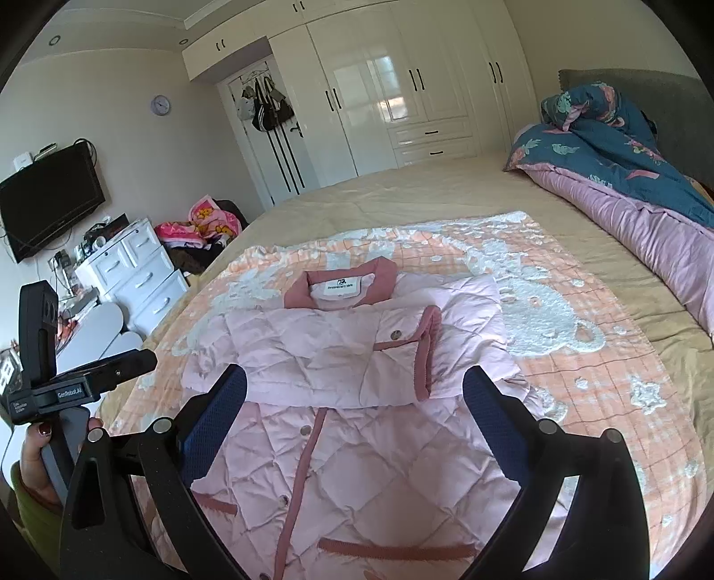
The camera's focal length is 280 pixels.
Do you think the spot at pixel (436, 86) or the spot at pixel (163, 276) is closer to the camera?
a. the spot at pixel (436, 86)
b. the spot at pixel (163, 276)
-> b. the spot at pixel (163, 276)
For this image, determine the depth of the spot at pixel (461, 207).
a. 21.3 cm
b. 82.8 cm
c. 33.5 cm
d. 52.6 cm
-> b. 82.8 cm
Report the depth value at the spot at pixel (431, 208).
a. 33.0 cm
b. 53.9 cm
c. 88.1 cm
-> c. 88.1 cm
For this image, is the spot at pixel (215, 378) less than 16 cm away from the camera?
a. No
b. Yes
-> a. No
what depth is the spot at pixel (298, 427) at
a. 19.1 cm
b. 31.6 cm
c. 11.5 cm
-> b. 31.6 cm
